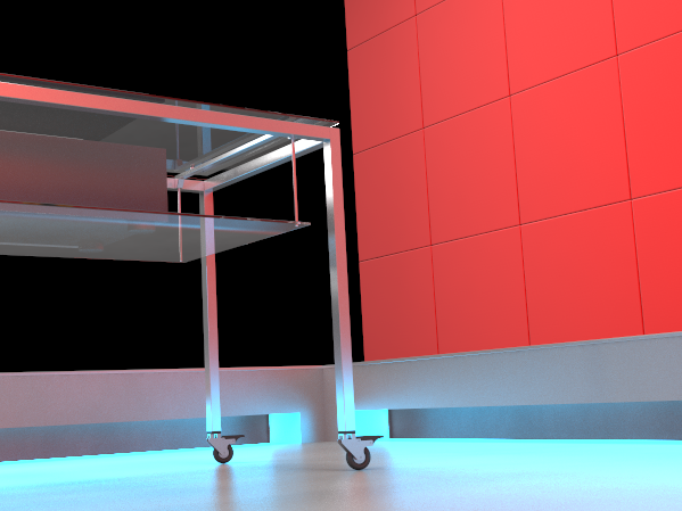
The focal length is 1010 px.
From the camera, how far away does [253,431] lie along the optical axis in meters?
3.45

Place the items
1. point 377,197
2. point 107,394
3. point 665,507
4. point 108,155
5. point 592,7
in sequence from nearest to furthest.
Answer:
point 665,507 < point 108,155 < point 107,394 < point 592,7 < point 377,197

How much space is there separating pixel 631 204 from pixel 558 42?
2.25 feet

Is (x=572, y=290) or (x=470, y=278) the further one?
(x=470, y=278)

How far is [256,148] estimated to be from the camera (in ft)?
7.19

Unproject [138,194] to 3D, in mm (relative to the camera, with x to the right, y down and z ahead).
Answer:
(-388, -118, 1915)

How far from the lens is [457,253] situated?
4.08m

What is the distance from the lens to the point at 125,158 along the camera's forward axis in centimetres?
191

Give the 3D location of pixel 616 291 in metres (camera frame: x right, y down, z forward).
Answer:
(0.92, 0.12, 3.44)

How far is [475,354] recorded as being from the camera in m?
2.83

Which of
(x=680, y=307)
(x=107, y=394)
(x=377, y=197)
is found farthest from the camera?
(x=377, y=197)

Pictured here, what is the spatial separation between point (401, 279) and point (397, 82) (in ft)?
2.83

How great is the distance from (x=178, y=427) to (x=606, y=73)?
6.18 feet

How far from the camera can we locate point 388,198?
14.6 feet

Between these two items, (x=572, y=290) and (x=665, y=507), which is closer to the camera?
(x=665, y=507)

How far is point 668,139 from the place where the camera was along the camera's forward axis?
3300mm

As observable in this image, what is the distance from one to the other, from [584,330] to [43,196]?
88.6 inches

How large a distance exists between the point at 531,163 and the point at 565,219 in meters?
0.27

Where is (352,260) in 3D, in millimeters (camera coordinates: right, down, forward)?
(50, 20, 4574)

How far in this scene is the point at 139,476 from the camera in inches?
80.2

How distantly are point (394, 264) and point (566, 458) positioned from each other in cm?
238

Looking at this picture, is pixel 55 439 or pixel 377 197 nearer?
pixel 55 439

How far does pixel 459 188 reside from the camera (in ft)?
13.4
